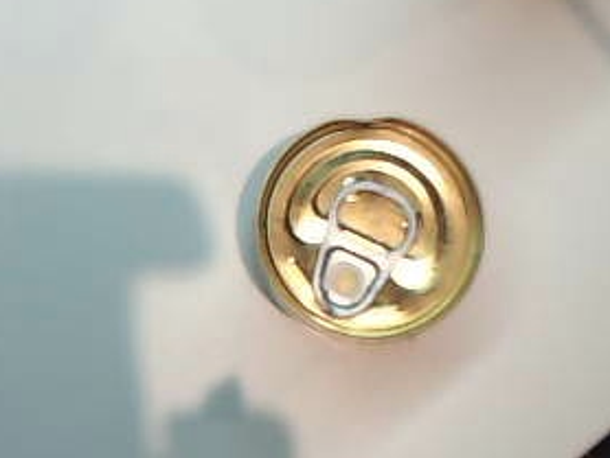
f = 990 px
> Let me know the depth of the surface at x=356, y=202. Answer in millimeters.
234mm.
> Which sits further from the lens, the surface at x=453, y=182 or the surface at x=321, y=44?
The surface at x=321, y=44 is the farther one.
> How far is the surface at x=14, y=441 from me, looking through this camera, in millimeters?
Close to 254mm.
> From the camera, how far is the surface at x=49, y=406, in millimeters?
Estimated at 255mm.
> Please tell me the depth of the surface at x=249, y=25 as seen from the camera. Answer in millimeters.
270mm, roughly.
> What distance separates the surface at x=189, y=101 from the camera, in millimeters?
The camera is 266mm from the surface at x=189, y=101.
